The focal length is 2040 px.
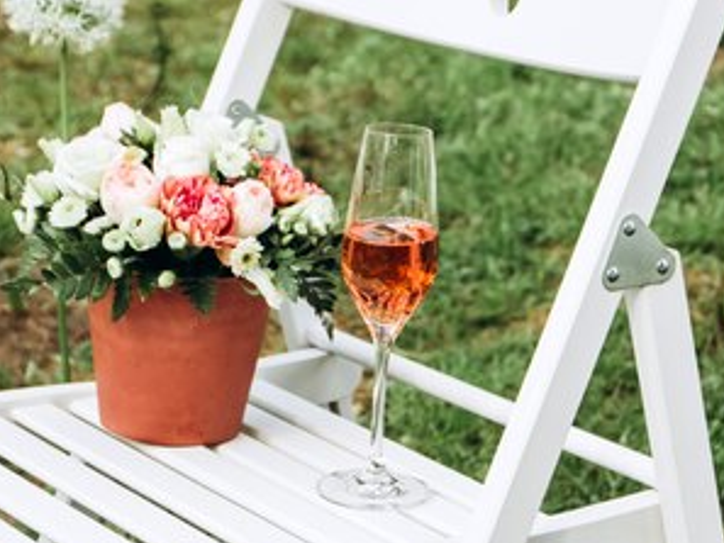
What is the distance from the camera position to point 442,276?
4171 millimetres

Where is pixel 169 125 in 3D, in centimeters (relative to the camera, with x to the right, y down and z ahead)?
(-20, -15, 215)

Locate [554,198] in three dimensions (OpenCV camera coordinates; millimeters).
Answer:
(423, -160, 4472)

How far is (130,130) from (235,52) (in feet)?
1.29

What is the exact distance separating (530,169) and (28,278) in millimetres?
2579

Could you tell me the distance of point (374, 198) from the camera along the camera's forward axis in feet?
6.61

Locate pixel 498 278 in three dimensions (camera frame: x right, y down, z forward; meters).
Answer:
(0.28, 0.01, 4.14)

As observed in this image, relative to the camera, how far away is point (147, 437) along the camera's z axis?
2.20m

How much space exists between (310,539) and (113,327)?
355 mm

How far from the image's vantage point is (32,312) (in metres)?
4.14

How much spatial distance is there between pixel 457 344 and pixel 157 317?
183 centimetres

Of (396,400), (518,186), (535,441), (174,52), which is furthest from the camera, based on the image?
(174,52)

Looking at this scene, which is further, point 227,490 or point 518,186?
point 518,186

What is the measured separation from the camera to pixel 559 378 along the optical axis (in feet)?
6.41

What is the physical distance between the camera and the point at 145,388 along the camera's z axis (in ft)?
7.12

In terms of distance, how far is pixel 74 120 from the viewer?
4.99 m

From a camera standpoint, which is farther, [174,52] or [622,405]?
[174,52]

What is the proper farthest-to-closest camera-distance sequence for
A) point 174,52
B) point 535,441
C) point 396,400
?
point 174,52
point 396,400
point 535,441

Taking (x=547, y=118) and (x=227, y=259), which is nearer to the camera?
(x=227, y=259)

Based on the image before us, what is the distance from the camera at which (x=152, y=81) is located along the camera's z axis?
5.22 metres

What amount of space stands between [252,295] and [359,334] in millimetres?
1847

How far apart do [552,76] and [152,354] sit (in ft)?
10.5

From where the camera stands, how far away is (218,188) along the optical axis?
81.4 inches
